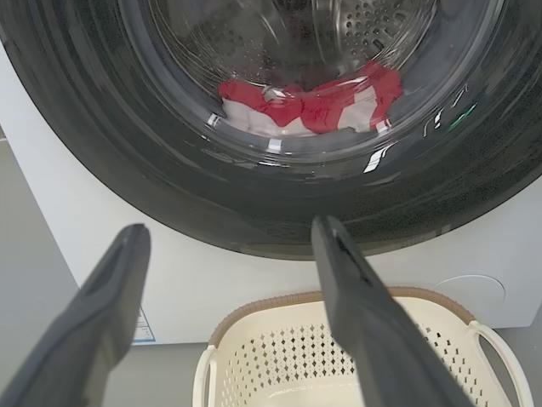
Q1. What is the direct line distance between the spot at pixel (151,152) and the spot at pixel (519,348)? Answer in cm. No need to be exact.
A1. roughly 50 cm

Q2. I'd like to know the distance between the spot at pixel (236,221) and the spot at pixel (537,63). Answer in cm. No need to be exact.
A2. roughly 27 cm

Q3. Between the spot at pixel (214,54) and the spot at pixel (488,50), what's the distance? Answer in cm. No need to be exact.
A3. roughly 23 cm

